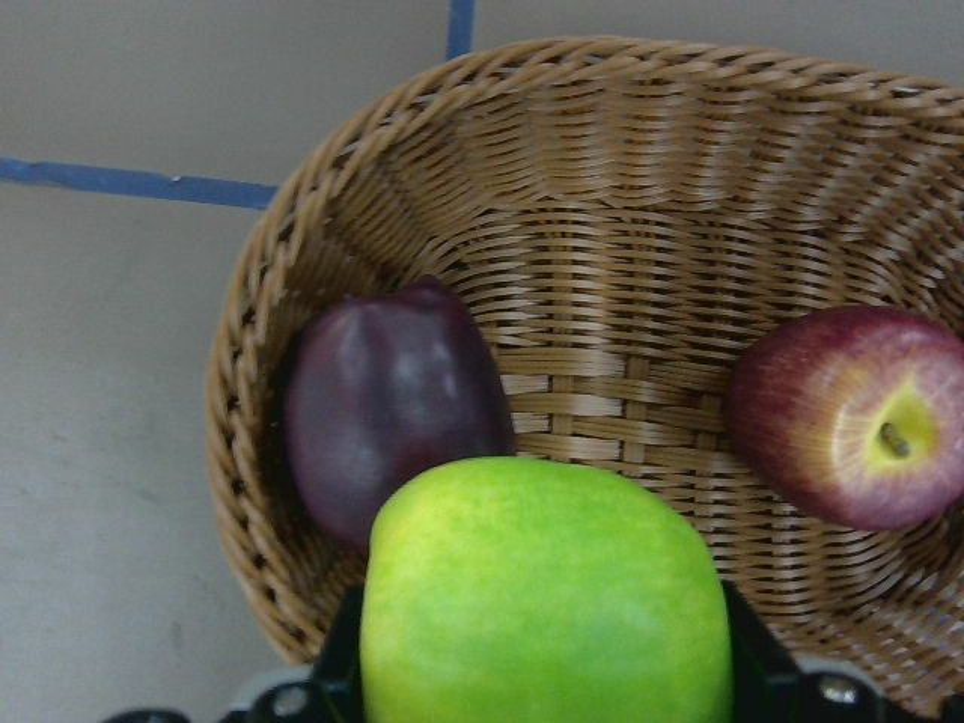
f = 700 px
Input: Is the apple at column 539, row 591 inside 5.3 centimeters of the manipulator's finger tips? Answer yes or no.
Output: yes
